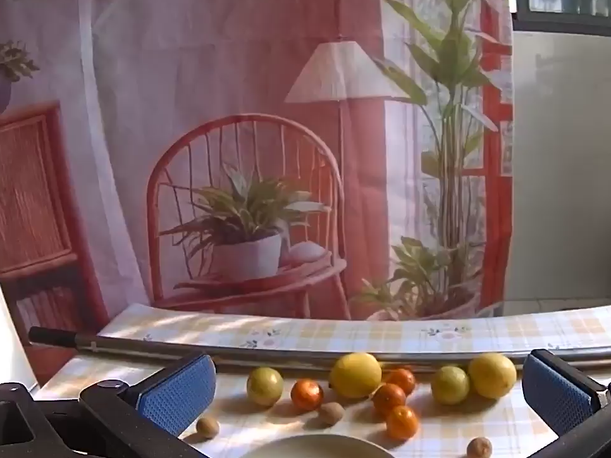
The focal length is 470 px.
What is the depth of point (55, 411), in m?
0.073
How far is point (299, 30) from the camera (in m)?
0.851
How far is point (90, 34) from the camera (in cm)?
67.1
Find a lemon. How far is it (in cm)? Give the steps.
Position in the image: (353, 379)
Opposite edges: (329, 375), (381, 375)
Size in pixels = 381 - 329 = 52 px
Real size ≈ 6.3 cm
Depth = focal length · real size / size in pixels = 470 · 6.3 / 52 = 56.9 cm
